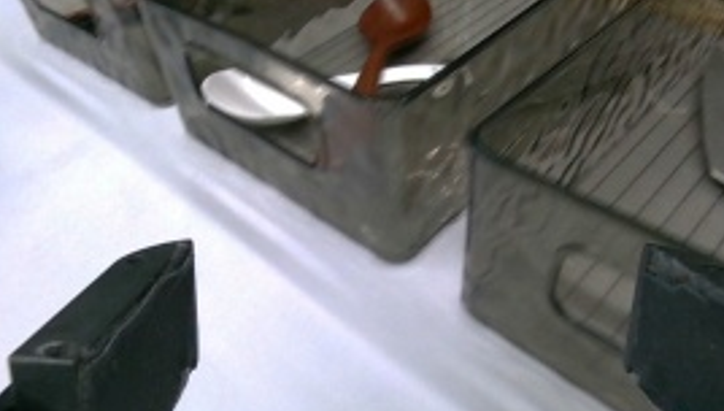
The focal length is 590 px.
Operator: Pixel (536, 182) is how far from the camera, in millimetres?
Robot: 148 millimetres.
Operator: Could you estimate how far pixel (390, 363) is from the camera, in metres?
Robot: 0.197 metres.
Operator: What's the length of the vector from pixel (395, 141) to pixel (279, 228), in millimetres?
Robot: 79 millimetres.
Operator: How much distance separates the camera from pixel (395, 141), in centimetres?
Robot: 18.9 centimetres.
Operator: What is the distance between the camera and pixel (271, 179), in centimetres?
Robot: 25.7 centimetres.
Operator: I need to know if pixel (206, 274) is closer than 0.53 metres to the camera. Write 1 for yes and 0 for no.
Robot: 1
